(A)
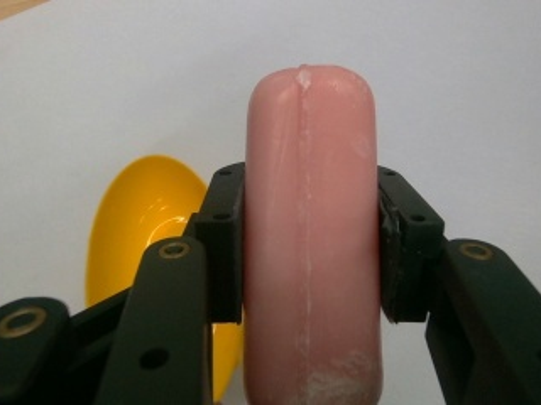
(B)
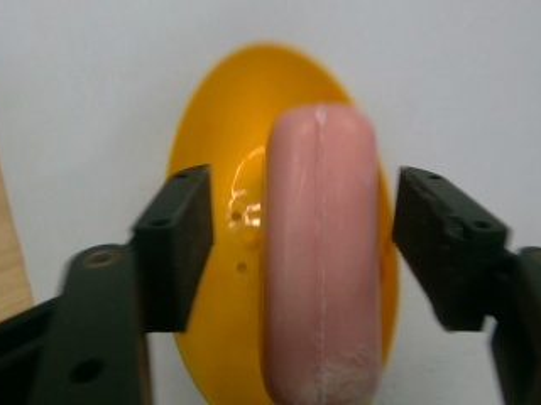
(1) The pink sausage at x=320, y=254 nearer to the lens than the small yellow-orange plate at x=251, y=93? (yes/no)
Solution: yes
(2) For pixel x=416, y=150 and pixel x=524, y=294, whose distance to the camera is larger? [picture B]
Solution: pixel x=416, y=150
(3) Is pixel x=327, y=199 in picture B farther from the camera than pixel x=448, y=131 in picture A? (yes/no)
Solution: no
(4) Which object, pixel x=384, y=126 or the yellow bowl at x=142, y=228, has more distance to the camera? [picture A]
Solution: pixel x=384, y=126
